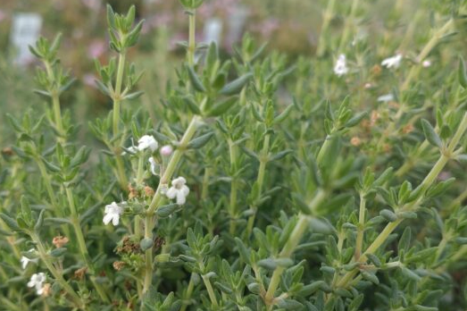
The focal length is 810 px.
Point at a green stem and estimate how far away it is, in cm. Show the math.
Pixel: (158, 197)
Edge pixels: (140, 296), (194, 115)
Size in the image = √((194 − 140)² + (296 − 115)²) = 189 px
True size ≈ 5.0 cm
Distance from the camera = focal length × true size ÷ size in the image = 810 × 5.0 ÷ 189 = 21.4 cm
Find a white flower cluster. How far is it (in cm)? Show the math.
Pixel: (154, 165)
Edge pixels: (112, 224), (172, 147)
Size in the image = √((172 − 112)² + (224 − 147)²) = 98 px
True size ≈ 2.7 cm
Distance from the camera = focal length × true size ÷ size in the image = 810 × 2.7 ÷ 98 = 22.3 cm
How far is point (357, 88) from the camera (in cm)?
31.2
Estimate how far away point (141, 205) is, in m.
0.223
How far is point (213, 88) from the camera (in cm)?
19.3
